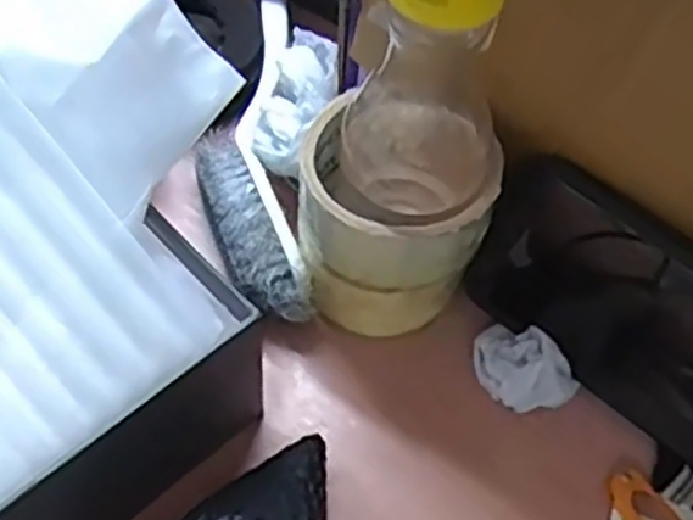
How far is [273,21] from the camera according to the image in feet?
1.664

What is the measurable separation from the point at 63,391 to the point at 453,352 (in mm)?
197

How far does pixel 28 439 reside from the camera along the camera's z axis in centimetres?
28.7

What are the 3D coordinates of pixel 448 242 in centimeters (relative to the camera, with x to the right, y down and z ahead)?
(4.3, -0.7, 37.3)

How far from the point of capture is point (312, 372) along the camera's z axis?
0.417 meters

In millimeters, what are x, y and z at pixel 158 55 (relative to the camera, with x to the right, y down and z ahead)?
(-65, -71, 301)

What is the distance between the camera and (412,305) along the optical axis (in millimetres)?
411

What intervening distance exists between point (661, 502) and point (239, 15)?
0.348 meters

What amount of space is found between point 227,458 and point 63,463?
11.3 cm

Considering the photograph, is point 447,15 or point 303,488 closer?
point 447,15

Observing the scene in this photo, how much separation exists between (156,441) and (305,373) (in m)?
0.100

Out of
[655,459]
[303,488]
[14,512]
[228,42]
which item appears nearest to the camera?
[14,512]

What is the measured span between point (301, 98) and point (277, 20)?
0.097 m

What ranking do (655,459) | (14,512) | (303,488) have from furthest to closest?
(655,459) → (303,488) → (14,512)

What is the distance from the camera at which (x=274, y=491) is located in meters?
0.353

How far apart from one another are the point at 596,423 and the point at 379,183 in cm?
14.9

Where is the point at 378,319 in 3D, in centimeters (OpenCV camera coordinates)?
(1.5, 2.8, 41.7)

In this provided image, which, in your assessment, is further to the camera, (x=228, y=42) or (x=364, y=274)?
(x=228, y=42)

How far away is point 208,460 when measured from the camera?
15.33 inches

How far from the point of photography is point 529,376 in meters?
0.397

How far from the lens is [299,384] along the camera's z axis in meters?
0.413

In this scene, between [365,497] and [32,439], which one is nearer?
[32,439]

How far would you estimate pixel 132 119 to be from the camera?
0.300 meters
